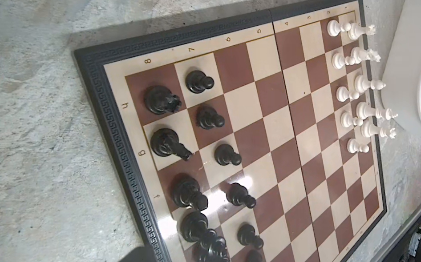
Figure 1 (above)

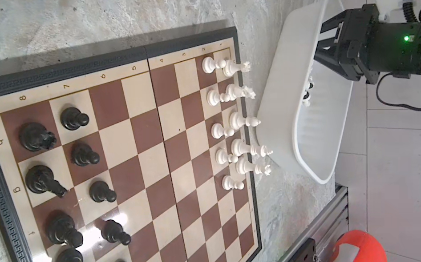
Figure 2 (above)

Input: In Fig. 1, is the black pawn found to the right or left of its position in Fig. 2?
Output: right
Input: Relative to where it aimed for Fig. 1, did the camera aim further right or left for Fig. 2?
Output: right
